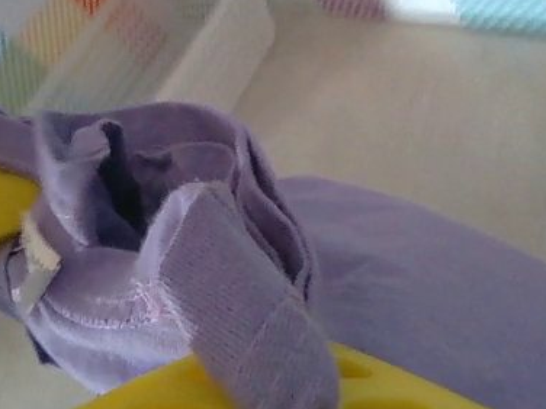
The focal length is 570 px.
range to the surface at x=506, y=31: 0.47 m
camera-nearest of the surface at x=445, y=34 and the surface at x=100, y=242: the surface at x=100, y=242
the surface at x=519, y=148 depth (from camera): 0.41 m
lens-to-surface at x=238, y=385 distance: 0.07 m
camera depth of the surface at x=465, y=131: 0.44 m
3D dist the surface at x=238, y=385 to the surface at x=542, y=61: 0.44 m
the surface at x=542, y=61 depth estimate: 0.43 m
